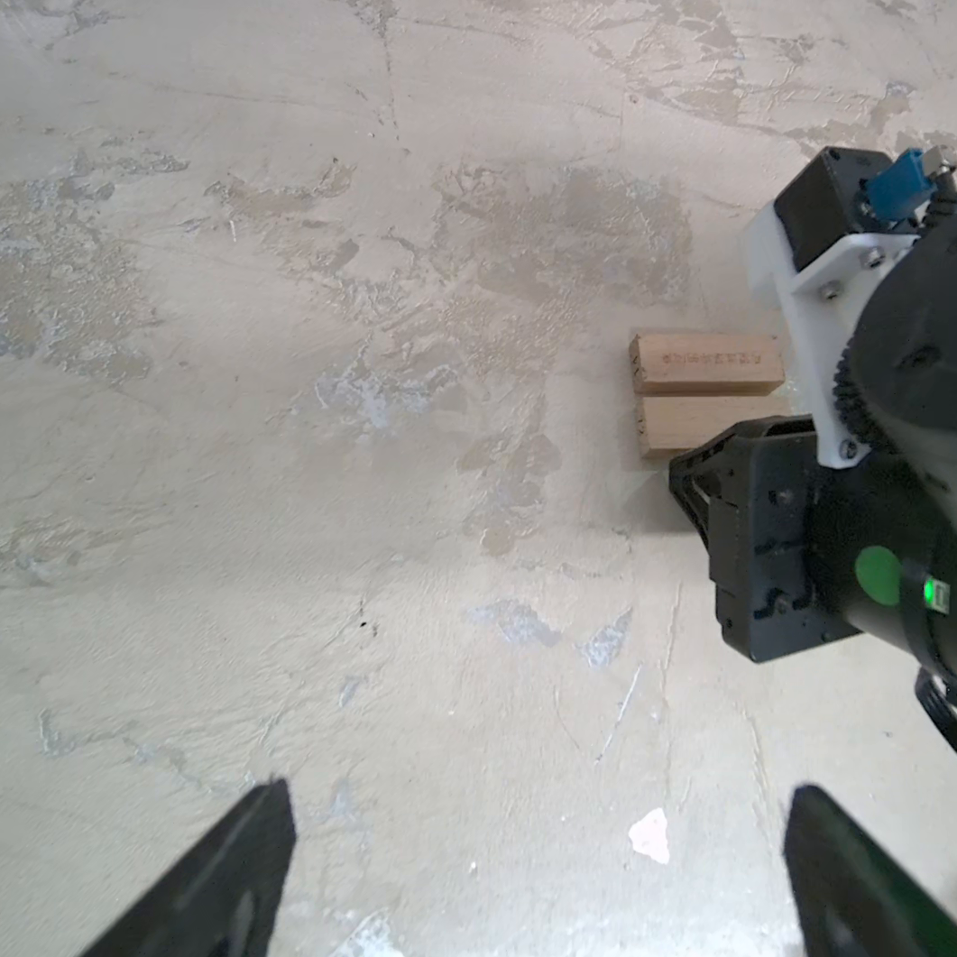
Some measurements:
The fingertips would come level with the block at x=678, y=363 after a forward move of 21.6 cm.
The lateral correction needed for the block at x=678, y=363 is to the right.
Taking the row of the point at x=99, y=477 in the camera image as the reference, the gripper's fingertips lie below it.
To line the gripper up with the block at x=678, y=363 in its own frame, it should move 7.2 cm to the right and 2.5 cm down.
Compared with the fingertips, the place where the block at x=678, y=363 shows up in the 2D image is higher.
